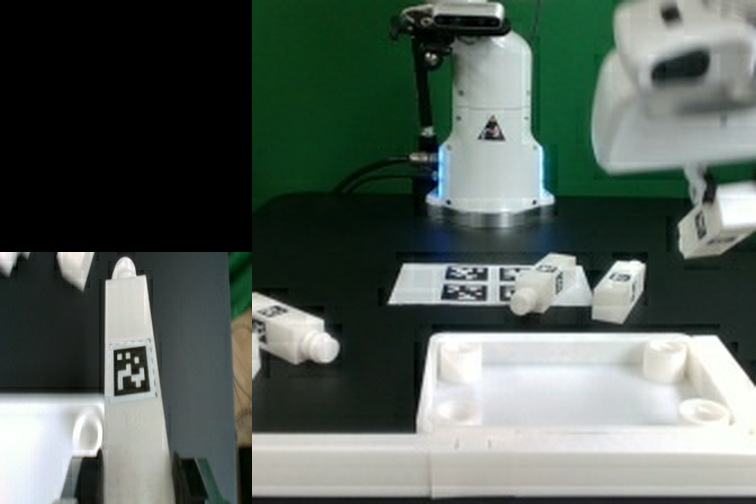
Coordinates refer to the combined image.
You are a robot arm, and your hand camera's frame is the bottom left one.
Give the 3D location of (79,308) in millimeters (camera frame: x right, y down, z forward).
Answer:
(-63, -49, 230)

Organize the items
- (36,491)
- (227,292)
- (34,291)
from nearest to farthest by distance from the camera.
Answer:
(36,491)
(34,291)
(227,292)

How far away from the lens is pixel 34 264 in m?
0.232

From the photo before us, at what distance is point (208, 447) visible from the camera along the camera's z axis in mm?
224

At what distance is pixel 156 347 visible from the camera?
0.232 meters

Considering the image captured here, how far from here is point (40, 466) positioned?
206 millimetres

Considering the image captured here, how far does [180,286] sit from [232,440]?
5.20 inches

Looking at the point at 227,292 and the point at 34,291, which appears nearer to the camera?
the point at 34,291

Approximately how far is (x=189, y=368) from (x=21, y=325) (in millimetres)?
215

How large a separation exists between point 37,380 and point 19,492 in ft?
0.241

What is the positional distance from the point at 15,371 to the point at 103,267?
0.431 ft

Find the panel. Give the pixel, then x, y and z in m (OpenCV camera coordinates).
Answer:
[39, 438], at (-0.103, 0.041, 0.210)

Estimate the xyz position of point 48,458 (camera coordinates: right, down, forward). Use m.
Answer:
(-0.092, 0.054, 0.208)

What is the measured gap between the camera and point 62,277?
23.3 cm

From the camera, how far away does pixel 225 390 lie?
0.235m

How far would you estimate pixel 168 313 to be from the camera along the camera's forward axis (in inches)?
9.42

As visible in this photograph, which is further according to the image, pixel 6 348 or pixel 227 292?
pixel 227 292

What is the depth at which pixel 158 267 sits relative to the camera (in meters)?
0.246
